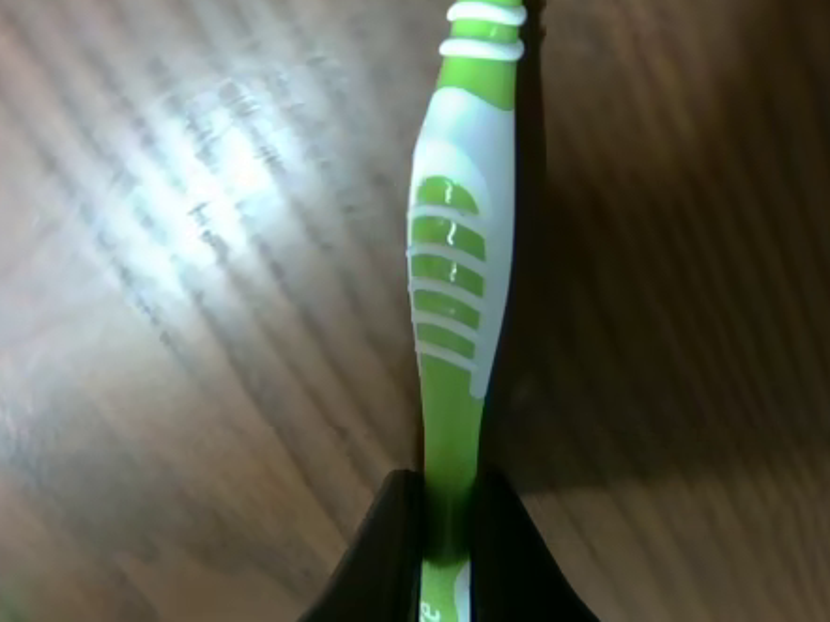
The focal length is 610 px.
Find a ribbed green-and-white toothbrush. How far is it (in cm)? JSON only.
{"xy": [461, 186], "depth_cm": 7.4}
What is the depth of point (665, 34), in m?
0.07
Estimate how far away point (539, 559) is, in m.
0.07
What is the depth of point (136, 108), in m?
0.08
